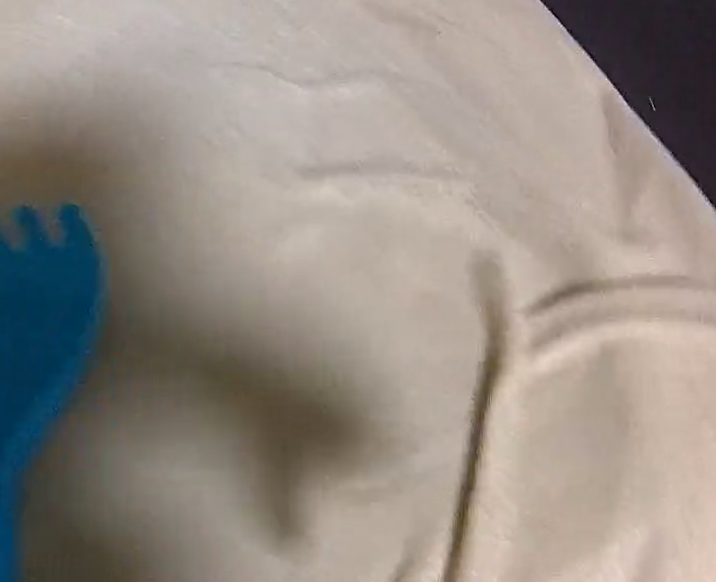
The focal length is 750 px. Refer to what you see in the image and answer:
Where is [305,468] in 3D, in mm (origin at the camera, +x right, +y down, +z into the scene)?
(-15, 50, 210)

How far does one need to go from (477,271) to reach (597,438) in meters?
0.064

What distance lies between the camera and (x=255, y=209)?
25.3 cm

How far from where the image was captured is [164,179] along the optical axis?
261 millimetres

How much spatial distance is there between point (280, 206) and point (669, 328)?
5.26 inches

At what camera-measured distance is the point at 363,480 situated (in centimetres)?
20.9

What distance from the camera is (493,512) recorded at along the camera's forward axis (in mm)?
202

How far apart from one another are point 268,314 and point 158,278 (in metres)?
0.039

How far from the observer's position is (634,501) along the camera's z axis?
0.667 feet

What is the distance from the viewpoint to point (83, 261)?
0.230 m

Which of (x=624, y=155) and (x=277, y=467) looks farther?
(x=624, y=155)

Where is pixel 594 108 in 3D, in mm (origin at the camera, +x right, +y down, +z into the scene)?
(93, -71, 276)

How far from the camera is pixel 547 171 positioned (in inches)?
10.25

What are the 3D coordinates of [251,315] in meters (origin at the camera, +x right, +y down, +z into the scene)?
(-0.033, 0.008, 0.233)

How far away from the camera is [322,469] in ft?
0.688

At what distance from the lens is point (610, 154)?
0.265 meters

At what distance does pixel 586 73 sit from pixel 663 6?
7.3cm

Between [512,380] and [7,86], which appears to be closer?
[512,380]

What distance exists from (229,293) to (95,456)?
0.066 metres

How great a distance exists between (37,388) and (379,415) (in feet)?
0.336
